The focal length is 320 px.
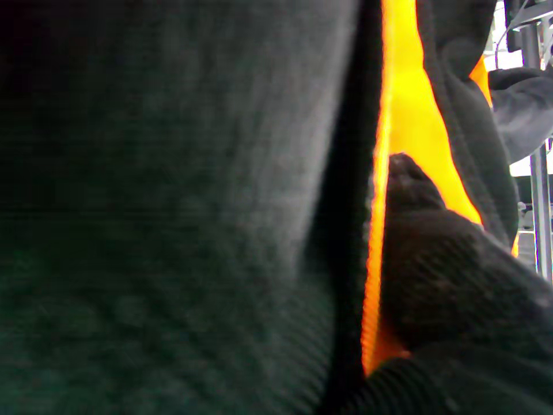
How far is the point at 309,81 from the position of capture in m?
0.058

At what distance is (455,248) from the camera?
64mm

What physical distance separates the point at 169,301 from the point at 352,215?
35 millimetres

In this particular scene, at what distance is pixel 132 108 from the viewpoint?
0.158 ft

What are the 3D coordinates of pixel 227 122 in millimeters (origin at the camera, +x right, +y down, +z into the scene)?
(-8, -14, 53)

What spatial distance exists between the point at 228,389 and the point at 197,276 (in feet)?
0.061

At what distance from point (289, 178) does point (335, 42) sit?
1.05 inches

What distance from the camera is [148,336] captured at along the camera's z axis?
4.7 centimetres

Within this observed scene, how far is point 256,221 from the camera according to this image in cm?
5.3

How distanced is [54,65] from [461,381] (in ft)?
0.266

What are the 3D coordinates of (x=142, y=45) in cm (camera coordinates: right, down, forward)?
(-2.1, -2.6, 4.8)

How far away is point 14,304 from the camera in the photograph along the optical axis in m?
0.044

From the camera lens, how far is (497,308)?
58 millimetres

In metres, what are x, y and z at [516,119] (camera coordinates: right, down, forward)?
(0.160, -0.059, 0.226)

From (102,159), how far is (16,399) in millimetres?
38

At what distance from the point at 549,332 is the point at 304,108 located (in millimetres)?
55

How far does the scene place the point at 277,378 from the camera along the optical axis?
5.2 centimetres

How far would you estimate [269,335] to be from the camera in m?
0.053
